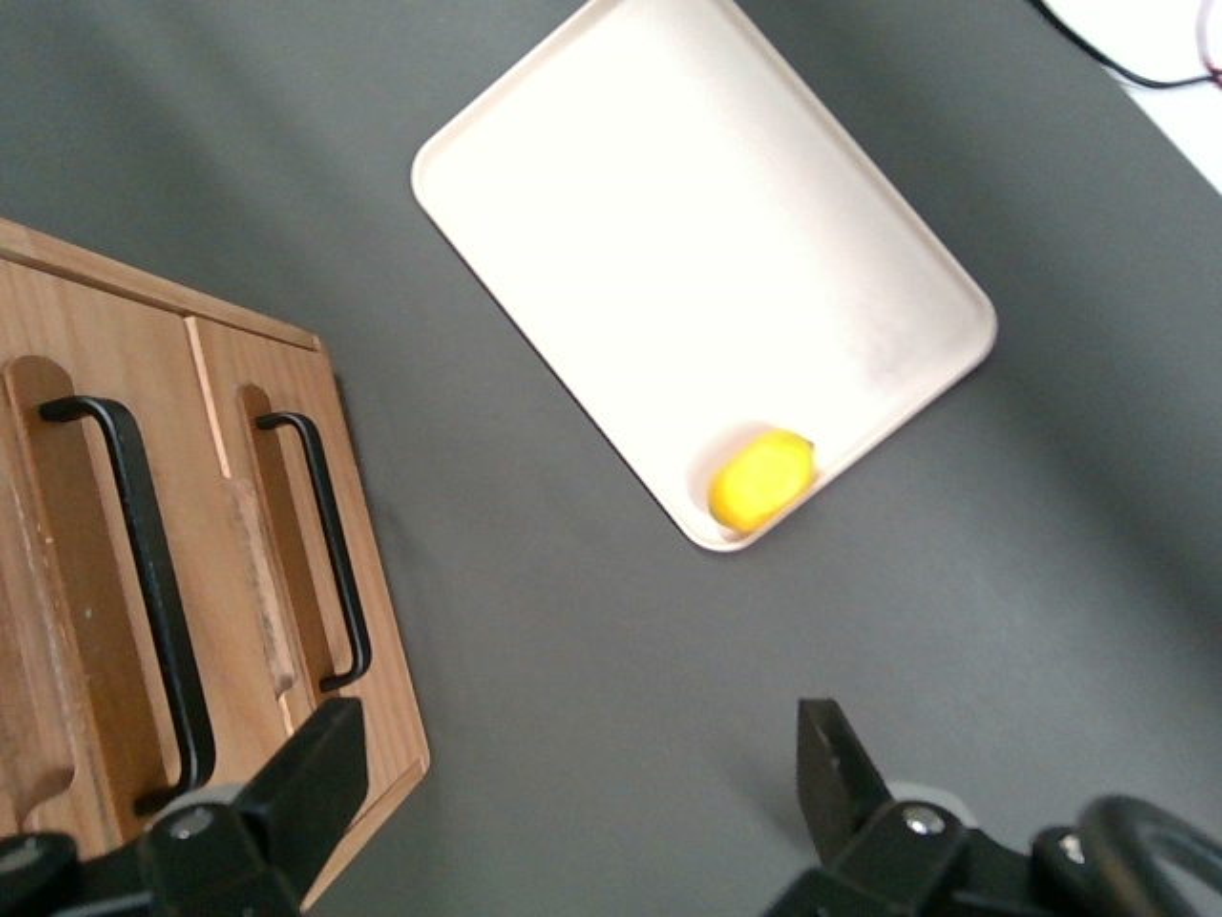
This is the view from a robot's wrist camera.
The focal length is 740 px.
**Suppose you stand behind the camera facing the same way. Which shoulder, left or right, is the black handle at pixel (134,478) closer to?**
left

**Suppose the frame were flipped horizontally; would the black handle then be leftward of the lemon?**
no

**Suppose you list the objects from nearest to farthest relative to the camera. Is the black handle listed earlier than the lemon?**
yes

